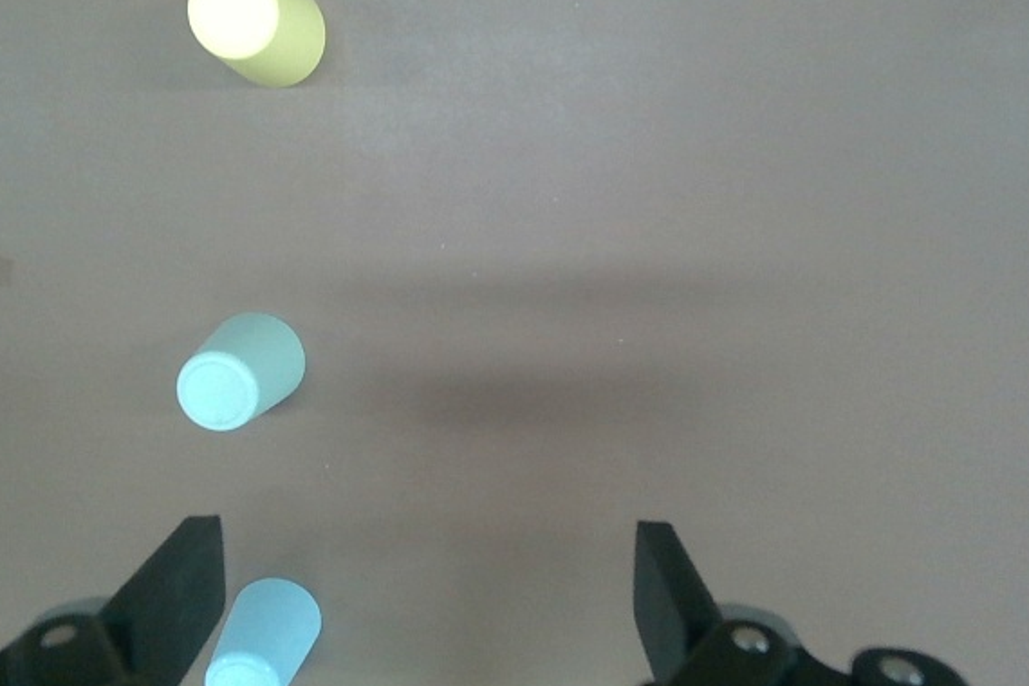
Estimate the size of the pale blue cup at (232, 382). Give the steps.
True span ~ 9.7 cm
Edges: (195, 420), (288, 327)
Apparent span = sqrt((288 - 195)**2 + (420 - 327)**2) = 132 px
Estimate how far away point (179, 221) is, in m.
0.533
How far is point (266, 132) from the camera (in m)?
0.520
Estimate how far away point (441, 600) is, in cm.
58.3
